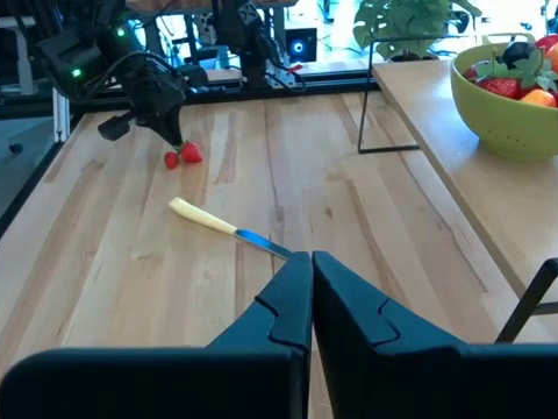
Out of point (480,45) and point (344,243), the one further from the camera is point (344,243).
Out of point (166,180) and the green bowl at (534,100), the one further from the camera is point (166,180).
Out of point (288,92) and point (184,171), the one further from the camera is point (288,92).
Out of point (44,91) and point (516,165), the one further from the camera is point (44,91).
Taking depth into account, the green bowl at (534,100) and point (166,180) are 47.8 cm apart.
